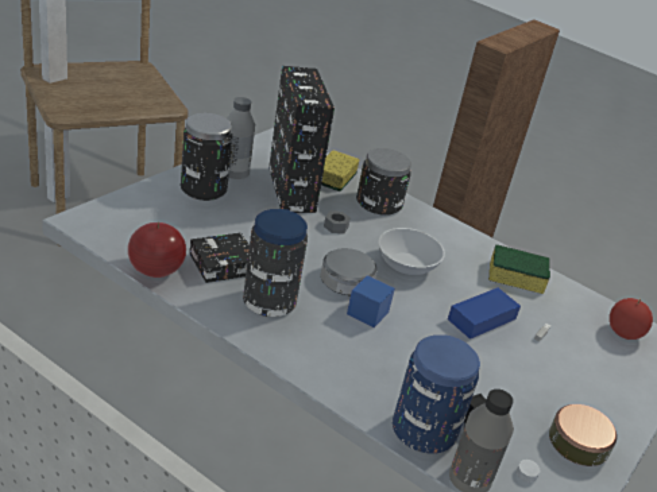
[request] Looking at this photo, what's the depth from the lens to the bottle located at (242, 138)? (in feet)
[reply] The bottle located at (242, 138) sits 4.8 ft from the camera.
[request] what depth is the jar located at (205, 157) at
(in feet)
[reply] Looking through the camera, the jar located at (205, 157) is about 4.5 ft away.
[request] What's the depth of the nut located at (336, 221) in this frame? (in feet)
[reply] Looking through the camera, the nut located at (336, 221) is about 4.6 ft away.
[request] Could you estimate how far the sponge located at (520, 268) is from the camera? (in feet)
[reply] From where the picture was taken, the sponge located at (520, 268) is about 4.4 ft away.
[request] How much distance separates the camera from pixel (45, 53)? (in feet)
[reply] Measured from the camera, pixel (45, 53) is 8.9 ft away.
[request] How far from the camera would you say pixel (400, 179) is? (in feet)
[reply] The estimated depth of pixel (400, 179) from the camera is 4.7 ft.
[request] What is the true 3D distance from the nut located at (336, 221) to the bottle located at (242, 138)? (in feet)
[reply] The real-world distance between the nut located at (336, 221) and the bottle located at (242, 138) is approximately 0.7 ft.
